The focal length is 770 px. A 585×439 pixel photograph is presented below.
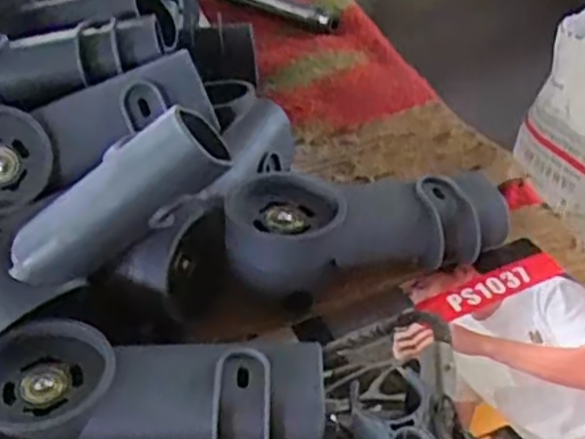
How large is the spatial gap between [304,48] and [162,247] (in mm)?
353

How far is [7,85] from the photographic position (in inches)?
19.59

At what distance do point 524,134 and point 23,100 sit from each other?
78.7 cm

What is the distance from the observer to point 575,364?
0.383 metres

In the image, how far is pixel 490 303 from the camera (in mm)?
428

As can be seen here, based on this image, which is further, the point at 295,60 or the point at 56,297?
the point at 295,60

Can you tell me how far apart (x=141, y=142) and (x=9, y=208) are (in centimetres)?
14.7

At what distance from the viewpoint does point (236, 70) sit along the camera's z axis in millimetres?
662

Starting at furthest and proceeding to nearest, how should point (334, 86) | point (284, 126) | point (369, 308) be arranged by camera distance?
point (334, 86)
point (284, 126)
point (369, 308)

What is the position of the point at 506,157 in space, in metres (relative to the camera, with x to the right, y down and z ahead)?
(0.148, -0.043, 0.529)

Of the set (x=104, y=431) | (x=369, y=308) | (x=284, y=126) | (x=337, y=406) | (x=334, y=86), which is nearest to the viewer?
(x=104, y=431)

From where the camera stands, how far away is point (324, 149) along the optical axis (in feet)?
1.906

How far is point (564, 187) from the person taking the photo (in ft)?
3.382

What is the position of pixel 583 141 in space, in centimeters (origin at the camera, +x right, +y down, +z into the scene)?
(37.4, -10.1, 97.8)

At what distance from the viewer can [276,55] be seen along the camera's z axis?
0.699 metres

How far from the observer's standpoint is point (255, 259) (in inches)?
16.20

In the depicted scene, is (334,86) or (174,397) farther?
(334,86)

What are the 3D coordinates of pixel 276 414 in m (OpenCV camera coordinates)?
(-0.007, 0.091, 0.353)

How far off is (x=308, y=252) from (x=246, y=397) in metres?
0.097

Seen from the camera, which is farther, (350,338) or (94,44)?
(94,44)

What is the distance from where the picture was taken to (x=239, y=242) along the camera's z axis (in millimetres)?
409

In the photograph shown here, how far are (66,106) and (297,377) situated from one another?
8.96 inches

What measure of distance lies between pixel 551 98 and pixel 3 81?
748 mm
